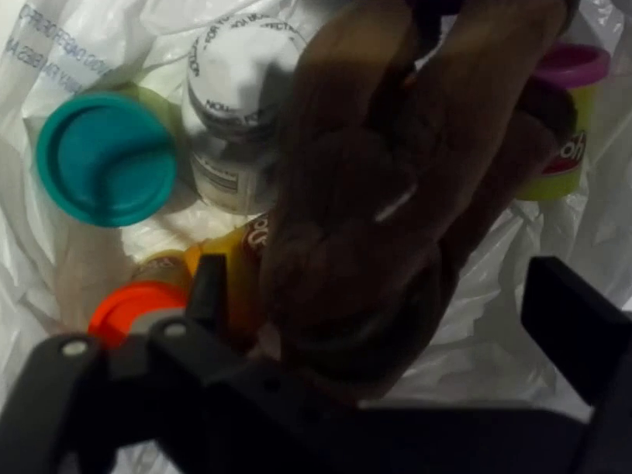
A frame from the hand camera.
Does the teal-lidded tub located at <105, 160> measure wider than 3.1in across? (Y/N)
N
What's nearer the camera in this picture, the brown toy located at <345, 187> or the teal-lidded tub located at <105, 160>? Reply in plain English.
In this photo, of the brown toy located at <345, 187> and the teal-lidded tub located at <105, 160>, the one closer to the camera is the brown toy.
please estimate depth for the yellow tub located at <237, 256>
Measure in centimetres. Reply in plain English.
The yellow tub located at <237, 256> sits 24.2cm from the camera.
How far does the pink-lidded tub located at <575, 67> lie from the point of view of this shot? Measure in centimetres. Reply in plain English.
The distance from the camera to the pink-lidded tub located at <575, 67> is 20.9cm.
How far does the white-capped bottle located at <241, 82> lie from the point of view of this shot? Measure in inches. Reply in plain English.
The white-capped bottle located at <241, 82> appears at a camera distance of 8.0in.
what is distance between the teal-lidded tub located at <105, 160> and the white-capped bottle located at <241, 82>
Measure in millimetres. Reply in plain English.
The 3D distance between the teal-lidded tub located at <105, 160> and the white-capped bottle located at <241, 82> comes to 58mm.
